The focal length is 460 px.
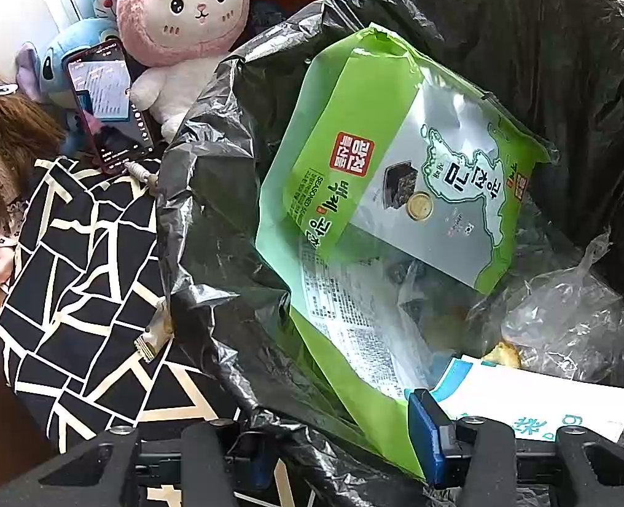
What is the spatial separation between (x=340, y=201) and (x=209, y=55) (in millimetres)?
378

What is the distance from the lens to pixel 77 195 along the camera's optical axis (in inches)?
19.90

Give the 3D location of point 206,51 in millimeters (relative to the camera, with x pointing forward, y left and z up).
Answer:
(497, 127, 239)

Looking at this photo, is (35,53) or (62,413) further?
(35,53)

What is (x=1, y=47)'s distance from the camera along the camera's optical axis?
46.4cm

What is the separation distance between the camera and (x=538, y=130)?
0.257m

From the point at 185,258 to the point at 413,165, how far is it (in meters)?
0.131

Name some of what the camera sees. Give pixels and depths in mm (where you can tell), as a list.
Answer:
- green seaweed packet (416, 191): 221 mm
- white paper (538, 401)

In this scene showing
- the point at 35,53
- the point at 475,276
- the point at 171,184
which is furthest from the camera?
the point at 35,53

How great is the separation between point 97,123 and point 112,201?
0.357ft

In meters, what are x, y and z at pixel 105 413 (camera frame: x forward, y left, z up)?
(0.354, 0.183, -0.135)

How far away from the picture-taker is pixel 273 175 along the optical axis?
232 millimetres

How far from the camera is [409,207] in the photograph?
0.731ft

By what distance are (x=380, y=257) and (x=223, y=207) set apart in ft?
0.321

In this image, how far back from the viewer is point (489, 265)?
24.9 centimetres

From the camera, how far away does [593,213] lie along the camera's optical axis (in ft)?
0.828

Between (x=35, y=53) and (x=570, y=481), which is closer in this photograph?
(x=570, y=481)

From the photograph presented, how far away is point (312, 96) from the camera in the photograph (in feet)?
0.742
